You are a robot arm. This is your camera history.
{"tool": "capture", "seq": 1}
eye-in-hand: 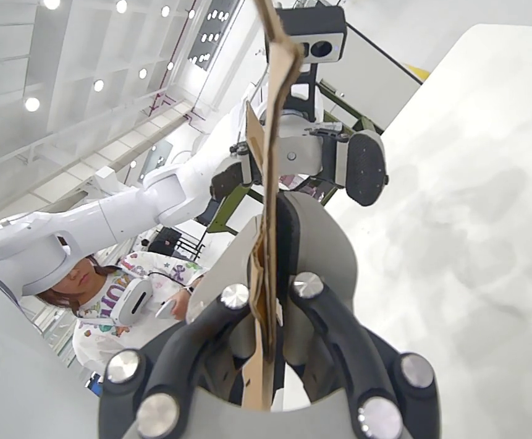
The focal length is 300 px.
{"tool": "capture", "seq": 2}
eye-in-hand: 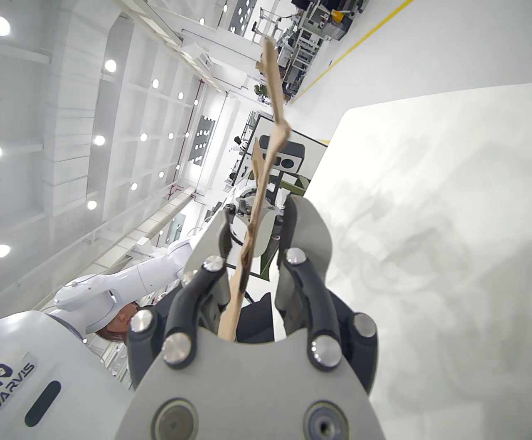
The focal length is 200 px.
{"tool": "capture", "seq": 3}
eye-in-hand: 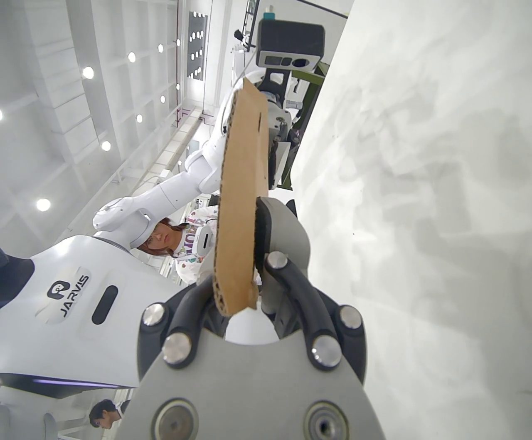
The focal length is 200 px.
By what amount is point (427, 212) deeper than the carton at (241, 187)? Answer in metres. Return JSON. {"estimate_m": 0.11}
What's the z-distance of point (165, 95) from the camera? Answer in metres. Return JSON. {"estimate_m": 5.63}
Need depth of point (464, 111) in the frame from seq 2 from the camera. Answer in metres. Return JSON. {"estimate_m": 0.21}
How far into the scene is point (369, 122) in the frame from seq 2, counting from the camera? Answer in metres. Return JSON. {"estimate_m": 0.40}
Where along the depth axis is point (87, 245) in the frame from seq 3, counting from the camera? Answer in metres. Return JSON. {"estimate_m": 0.40}
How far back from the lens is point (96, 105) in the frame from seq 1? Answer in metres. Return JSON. {"estimate_m": 5.27}
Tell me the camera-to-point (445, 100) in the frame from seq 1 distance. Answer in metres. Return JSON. {"estimate_m": 0.41}
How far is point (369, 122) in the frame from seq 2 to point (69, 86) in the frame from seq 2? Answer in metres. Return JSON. {"estimate_m": 4.83}
